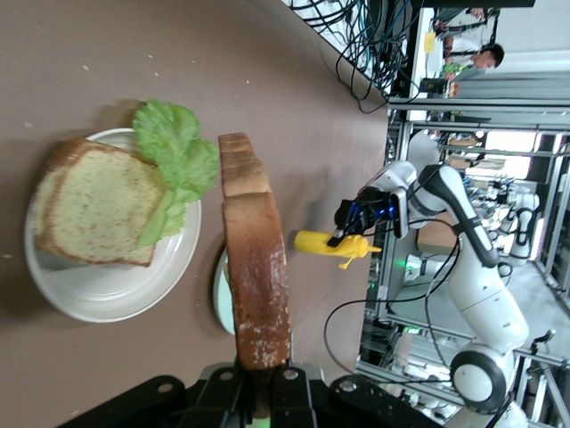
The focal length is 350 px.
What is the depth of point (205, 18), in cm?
44.2
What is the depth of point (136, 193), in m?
0.345
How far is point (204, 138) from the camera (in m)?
0.475
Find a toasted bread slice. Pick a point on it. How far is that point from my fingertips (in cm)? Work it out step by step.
Where the fingertips would meet: at (266, 348), depth: about 16.4 cm
Toasted bread slice: at (100, 192), depth: about 30.7 cm
Ahead = object depth - fingertip depth = 30.7 - 16.4 = 14.3 cm
Right of the fingertips: about -15.8 cm
Down from the fingertips: about -8.5 cm
Straight-line distance = sqrt(ahead^2 + right^2 + down^2) = sqrt(14.3^2 + (-15.8)^2 + (-8.5)^2) = 22.9 cm
